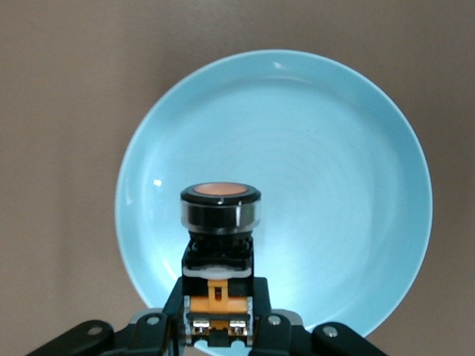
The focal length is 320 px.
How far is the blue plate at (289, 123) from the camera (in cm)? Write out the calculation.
Actual size ≈ 18.1 cm
Opposite edges: (123, 164), (431, 208)
Size in the image = √((431 − 123)² + (208 − 164)²) = 311 px
Depth = focal length × actual size / size in the image = 320 × 18.1 / 311 = 18.6 cm
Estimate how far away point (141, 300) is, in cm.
20.6
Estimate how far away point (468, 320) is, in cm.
21.9
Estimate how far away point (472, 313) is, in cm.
21.9
